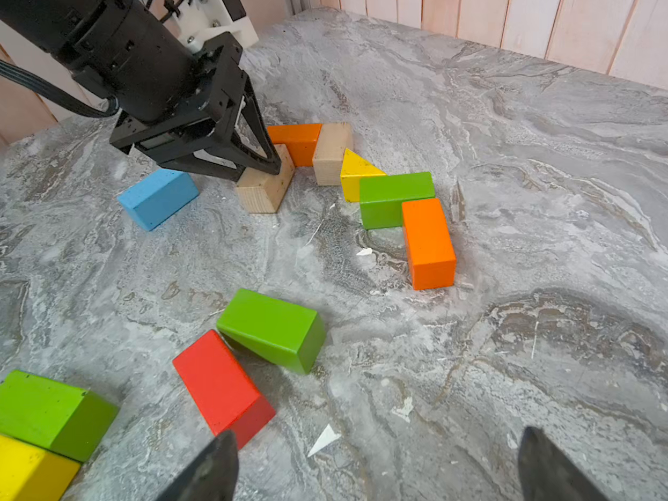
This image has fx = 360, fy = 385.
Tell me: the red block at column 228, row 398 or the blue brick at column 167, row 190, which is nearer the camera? red block
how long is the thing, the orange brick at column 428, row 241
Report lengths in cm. 6.4
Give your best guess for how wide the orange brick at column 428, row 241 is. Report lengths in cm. 3.1
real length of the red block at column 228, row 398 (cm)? 6.3
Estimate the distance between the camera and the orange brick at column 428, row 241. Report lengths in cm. 25.4
